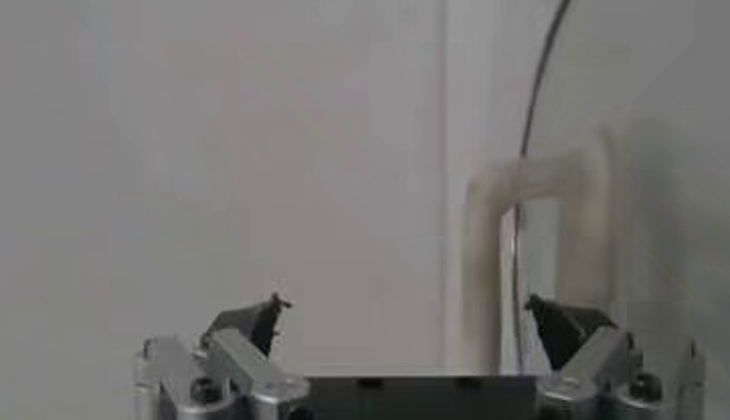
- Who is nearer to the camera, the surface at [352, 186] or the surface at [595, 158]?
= surface at [595, 158]
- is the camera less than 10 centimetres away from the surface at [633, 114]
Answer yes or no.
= no
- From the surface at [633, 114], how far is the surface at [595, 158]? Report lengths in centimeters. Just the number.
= 2.5
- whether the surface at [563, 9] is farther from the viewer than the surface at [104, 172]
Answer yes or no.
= no
